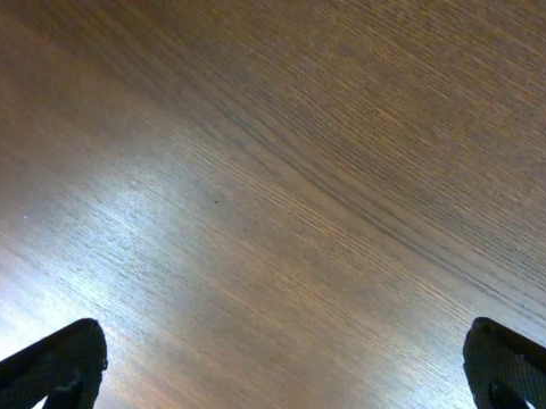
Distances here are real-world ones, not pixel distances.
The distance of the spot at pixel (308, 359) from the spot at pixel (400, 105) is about 19.2 cm.
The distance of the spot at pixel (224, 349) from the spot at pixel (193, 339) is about 2.8 cm.
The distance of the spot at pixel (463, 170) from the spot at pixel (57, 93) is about 27.4 cm.
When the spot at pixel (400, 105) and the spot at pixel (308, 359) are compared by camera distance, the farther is the spot at pixel (308, 359).
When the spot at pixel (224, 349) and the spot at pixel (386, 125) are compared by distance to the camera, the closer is the spot at pixel (386, 125).
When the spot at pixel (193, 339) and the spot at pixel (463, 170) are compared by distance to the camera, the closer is the spot at pixel (463, 170).
